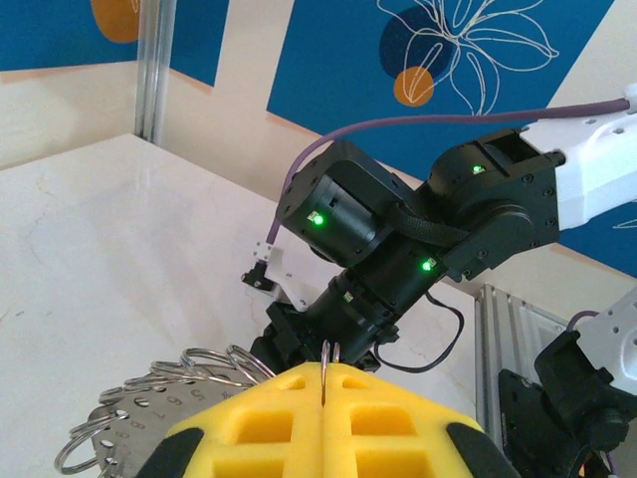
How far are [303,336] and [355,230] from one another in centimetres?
9.1

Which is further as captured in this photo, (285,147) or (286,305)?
(285,147)

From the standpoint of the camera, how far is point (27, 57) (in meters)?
0.52

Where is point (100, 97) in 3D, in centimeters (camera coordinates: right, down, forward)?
(-37.5, -24.1, 66.3)

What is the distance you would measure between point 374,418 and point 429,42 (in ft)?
2.03

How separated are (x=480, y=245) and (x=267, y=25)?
1.871ft

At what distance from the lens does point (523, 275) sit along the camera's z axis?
2.243 feet

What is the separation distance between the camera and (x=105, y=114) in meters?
0.69

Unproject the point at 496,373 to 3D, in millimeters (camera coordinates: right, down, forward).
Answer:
(238, 182, 523)

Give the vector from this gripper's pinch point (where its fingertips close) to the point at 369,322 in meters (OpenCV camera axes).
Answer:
(0.034, 0.025, 0.186)

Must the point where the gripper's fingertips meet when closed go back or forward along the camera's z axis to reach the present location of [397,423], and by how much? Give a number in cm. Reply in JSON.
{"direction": "back", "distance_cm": 2.2}

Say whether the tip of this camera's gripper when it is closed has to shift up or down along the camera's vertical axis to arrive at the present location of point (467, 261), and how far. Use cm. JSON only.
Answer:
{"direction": "up", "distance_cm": 2.1}

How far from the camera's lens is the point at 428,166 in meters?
0.66

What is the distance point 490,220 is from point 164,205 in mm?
500

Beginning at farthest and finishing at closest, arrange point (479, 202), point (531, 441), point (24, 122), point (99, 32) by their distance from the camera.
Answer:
1. point (99, 32)
2. point (24, 122)
3. point (531, 441)
4. point (479, 202)

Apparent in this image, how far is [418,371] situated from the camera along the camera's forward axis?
0.48m

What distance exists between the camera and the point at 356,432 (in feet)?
0.23

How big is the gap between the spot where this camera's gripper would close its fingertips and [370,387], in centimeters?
1.9

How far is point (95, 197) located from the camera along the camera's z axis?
559 mm

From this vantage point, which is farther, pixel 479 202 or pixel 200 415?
pixel 479 202

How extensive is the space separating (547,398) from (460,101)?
0.42m

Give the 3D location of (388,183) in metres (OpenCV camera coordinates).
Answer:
(0.045, -0.035, 0.252)

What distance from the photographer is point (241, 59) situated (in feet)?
2.23

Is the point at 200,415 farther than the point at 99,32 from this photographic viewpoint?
No

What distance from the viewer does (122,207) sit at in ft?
1.84

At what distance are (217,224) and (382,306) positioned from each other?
38.4cm

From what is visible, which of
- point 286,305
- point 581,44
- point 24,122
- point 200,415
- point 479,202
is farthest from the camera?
point 24,122
